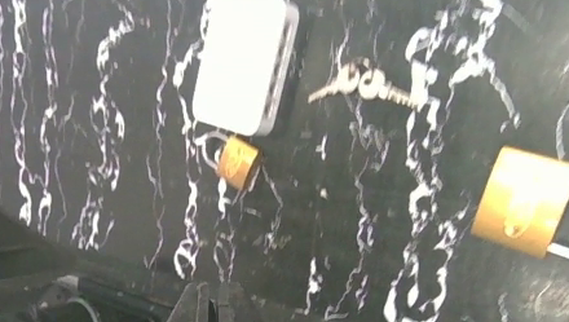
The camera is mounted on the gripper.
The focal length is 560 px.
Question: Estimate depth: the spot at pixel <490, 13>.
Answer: 37.8 centimeters

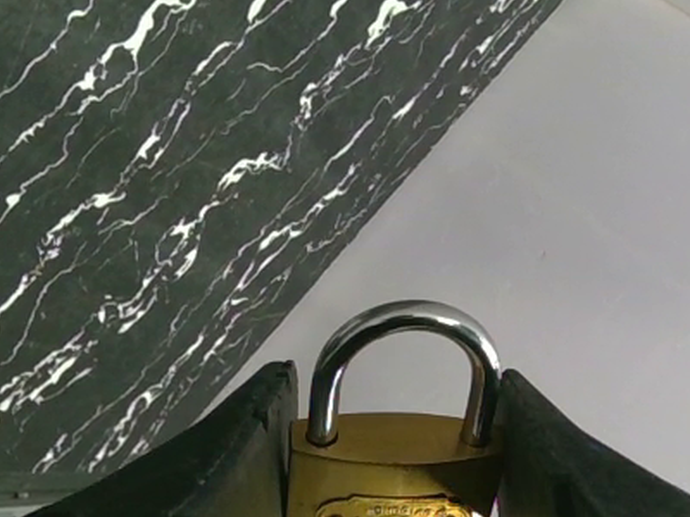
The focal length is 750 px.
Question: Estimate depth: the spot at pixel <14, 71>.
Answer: 33.3 centimeters

